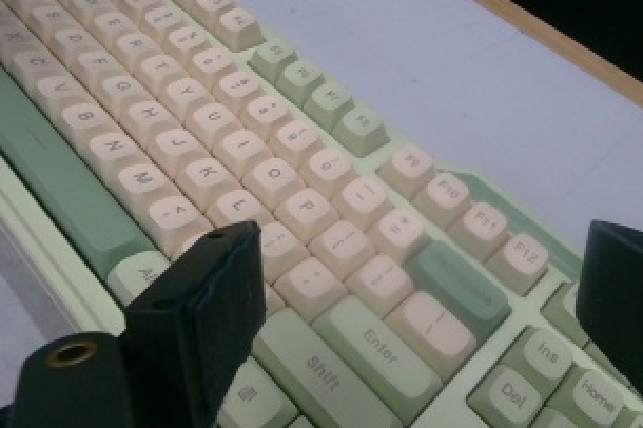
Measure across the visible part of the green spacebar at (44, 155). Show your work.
Real span ≈ 1.8 cm
Opposite edges: (20, 176), (64, 140)
Span in pixels = √((64 − 20)² + (176 − 140)²) = 57 px
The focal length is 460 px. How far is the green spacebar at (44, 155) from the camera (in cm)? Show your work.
Distance = focal length × real span / span in pixels = 460 × 1.8 / 57 = 14.5 cm
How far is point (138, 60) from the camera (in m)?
0.195
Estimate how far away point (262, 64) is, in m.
0.206
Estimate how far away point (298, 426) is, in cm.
12.1
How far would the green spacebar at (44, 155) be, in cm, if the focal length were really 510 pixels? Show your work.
Distance = focal length × real span / span in pixels = 510 × 1.8 / 57 = 16.1 cm
